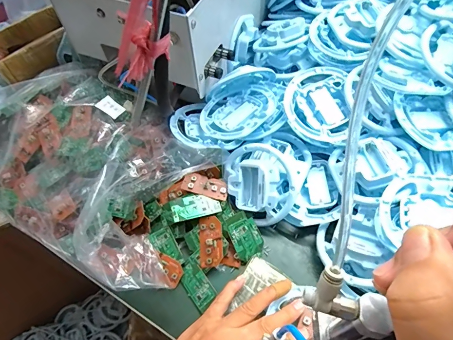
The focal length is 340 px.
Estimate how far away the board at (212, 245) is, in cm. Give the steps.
Edge pixels: (209, 216), (211, 268)
Actual size ≈ 6.5 cm
Apparent size = sqrt((211 - 209)^2 + (268 - 216)^2) = 52 px
Depth = focal length * actual size / apparent size = 340 * 6.5 / 52 = 42.5 cm
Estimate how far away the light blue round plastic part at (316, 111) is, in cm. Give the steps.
Edge pixels: (318, 66), (318, 145)
Actual size ≈ 10.6 cm
Apparent size = 145 - 66 = 79 px
Depth = focal length * actual size / apparent size = 340 * 10.6 / 79 = 45.6 cm
